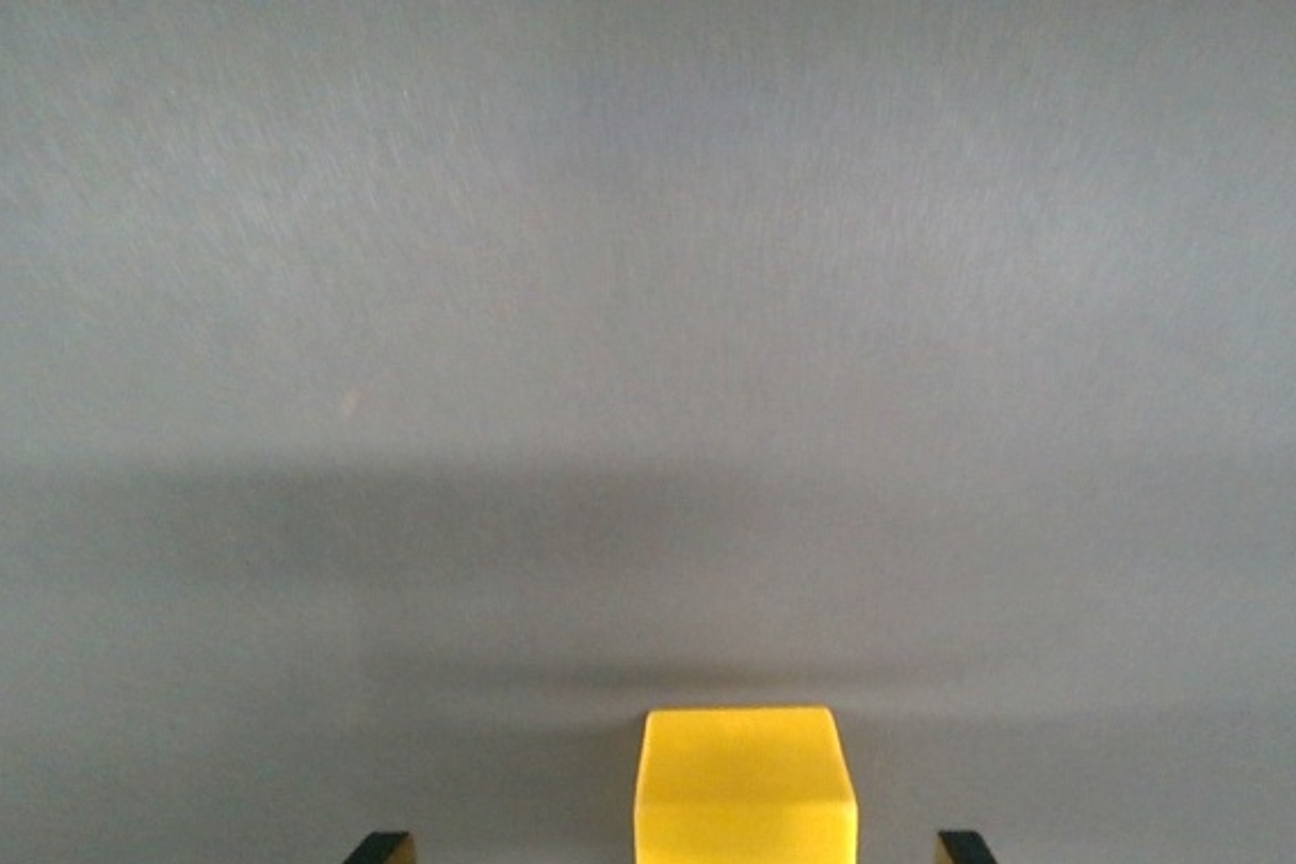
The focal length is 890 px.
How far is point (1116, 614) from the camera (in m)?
0.238
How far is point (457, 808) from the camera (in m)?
0.247
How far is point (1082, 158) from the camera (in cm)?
20.8
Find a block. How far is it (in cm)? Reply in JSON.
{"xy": [742, 851], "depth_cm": 19.2}
